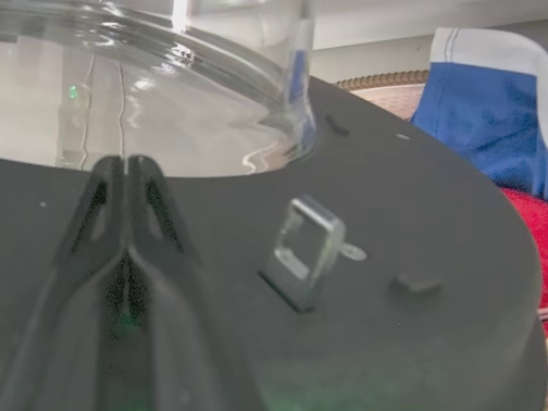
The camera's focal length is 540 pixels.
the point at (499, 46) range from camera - 45.9 centimetres
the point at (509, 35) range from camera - 45.9 centimetres
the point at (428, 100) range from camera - 46.3 centimetres
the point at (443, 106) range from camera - 46.0 centimetres
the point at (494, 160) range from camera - 45.3 centimetres
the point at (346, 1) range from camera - 42.4 centimetres
